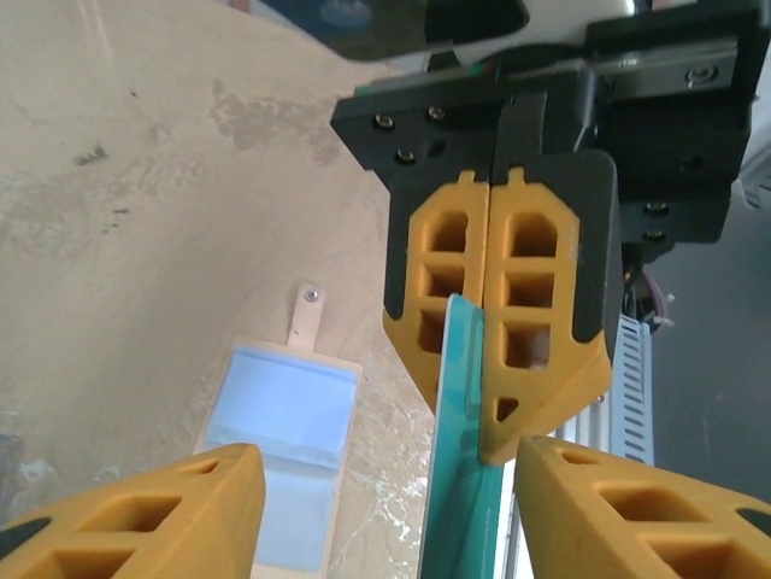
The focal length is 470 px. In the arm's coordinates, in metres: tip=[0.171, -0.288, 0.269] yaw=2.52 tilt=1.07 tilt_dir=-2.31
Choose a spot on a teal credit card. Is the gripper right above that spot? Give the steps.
Teal credit card: at (461, 519)
Spot straight below the gripper: (302, 562)
Offset right in the image ~ 0.019 m
Offset up in the image ~ -0.010 m (measured in the arm's xy plane; from this camera angle, the point appears above the landing spot)
Image right, in the arm's axes = (cos(yaw), sin(yaw)) = (cos(2.52), sin(2.52)) = (-0.813, 0.582)
Image up, in the arm's axes = (-sin(yaw), cos(yaw)) = (-0.582, -0.813)
Move = offset right * image right + offset up * image up = 0.019 * (-0.813, 0.582) + (-0.010) * (-0.582, -0.813) = (-0.010, 0.019) m
Goal = tip + move = (0.171, -0.288) + (-0.010, 0.019) = (0.161, -0.269) m
Distance to move = sqrt((-0.010)**2 + 0.019**2) = 0.021 m
Lined up (within 0.02 m)? 0.021 >= 0.02, so no
